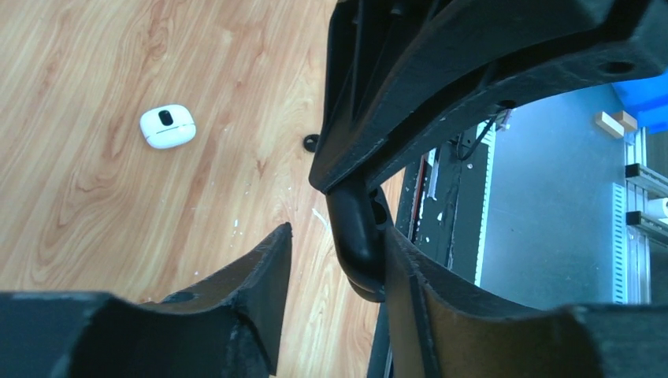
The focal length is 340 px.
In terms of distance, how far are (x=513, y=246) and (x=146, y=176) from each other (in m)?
0.556

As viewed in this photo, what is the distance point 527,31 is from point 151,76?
0.425 metres

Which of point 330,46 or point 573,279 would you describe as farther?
point 573,279

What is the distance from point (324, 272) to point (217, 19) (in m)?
0.356

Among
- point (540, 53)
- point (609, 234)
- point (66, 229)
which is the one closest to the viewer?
point (540, 53)

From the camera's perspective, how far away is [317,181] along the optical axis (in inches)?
6.03

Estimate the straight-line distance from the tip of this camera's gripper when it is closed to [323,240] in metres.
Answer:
0.299

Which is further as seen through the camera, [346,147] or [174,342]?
[346,147]

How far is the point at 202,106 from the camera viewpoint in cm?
41.2

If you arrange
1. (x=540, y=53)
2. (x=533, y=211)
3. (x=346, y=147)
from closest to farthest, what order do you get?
1. (x=540, y=53)
2. (x=346, y=147)
3. (x=533, y=211)

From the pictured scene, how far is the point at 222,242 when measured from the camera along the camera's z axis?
0.395m

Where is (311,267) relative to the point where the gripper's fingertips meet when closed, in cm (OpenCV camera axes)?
(-3.5, 7.7, 28.2)

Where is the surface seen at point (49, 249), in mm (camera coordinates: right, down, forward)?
(-286, 56, 331)

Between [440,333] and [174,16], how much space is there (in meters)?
0.484

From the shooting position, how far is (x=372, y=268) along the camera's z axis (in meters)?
0.135

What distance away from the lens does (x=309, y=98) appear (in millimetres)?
472

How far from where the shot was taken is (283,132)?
448 mm

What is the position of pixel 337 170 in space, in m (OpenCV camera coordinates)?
(-0.001, -0.009, 0.142)

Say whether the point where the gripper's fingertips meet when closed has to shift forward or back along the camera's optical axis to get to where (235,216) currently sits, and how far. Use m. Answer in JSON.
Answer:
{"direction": "forward", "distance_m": 0.256}

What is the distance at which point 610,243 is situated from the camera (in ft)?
2.224

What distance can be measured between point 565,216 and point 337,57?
0.662 meters

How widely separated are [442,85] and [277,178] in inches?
13.81

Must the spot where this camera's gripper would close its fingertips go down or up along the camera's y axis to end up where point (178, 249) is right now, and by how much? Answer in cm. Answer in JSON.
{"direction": "down", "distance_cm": 4.6}

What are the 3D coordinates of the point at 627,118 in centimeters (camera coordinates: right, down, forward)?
(63.3, -16.3, 74.2)

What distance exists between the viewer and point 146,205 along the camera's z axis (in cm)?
37.0

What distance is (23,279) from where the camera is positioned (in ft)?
1.048

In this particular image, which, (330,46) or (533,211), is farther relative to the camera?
(533,211)
